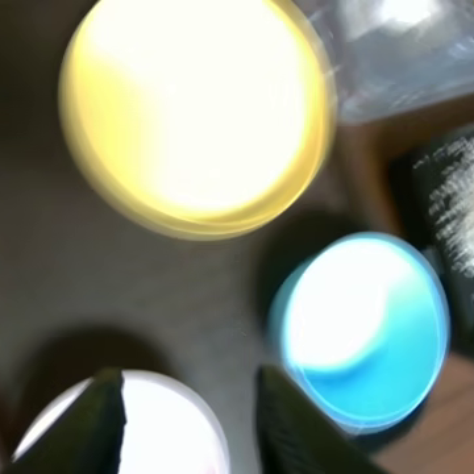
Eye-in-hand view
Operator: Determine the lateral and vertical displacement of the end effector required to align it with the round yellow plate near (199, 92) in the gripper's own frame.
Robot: 0.5in right and 1.2in up.
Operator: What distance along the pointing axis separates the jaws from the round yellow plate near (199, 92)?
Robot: Around 9.8in.
